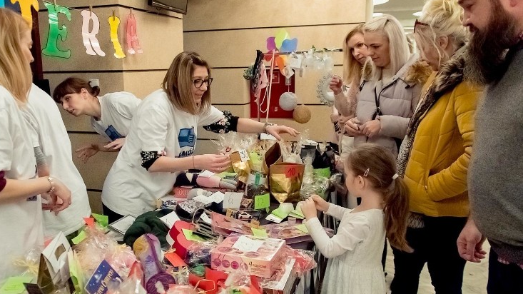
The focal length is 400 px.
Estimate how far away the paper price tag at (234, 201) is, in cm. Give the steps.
Opposite edges: (223, 200), (241, 200)
Actual size: about 9.3 cm
Size in the image = 241 - 223 = 18 px
Distance from the camera = focal length * actual size / size in the image = 400 * 9.3 / 18 = 206.7 cm
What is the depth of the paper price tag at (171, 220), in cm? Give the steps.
Opposite edges: (163, 223), (175, 212)
Actual size: about 6.9 cm
Size in the image = sqrt((175 - 163)^2 + (223 - 212)^2) = 16 px
Distance from the camera = focal length * actual size / size in the image = 400 * 6.9 / 16 = 172.5 cm
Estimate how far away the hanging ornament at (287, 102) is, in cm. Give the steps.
Opposite edges: (288, 91), (288, 111)
Actual size: about 21.0 cm
Size in the image = 111 - 91 = 20 px
Distance from the camera = focal length * actual size / size in the image = 400 * 21.0 / 20 = 420.0 cm
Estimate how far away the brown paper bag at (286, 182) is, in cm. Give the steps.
Opposite edges: (286, 162), (286, 202)
Actual size: about 20.8 cm
Size in the image = 202 - 162 = 40 px
Distance from the camera = focal length * actual size / size in the image = 400 * 20.8 / 40 = 208.0 cm
